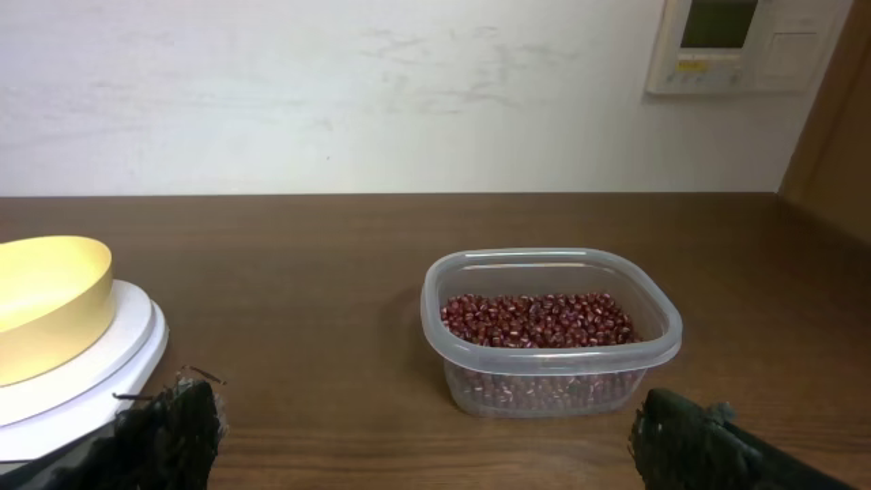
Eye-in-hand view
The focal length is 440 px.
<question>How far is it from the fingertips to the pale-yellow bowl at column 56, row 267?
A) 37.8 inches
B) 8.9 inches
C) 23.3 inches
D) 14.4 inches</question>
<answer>D) 14.4 inches</answer>
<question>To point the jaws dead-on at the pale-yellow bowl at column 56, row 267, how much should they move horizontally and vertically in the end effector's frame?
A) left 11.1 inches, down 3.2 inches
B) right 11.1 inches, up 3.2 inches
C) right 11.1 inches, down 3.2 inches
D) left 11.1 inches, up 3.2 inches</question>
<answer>A) left 11.1 inches, down 3.2 inches</answer>
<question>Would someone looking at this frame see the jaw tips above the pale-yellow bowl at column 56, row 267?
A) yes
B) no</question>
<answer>B) no</answer>
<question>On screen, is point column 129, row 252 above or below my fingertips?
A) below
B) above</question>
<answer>B) above</answer>
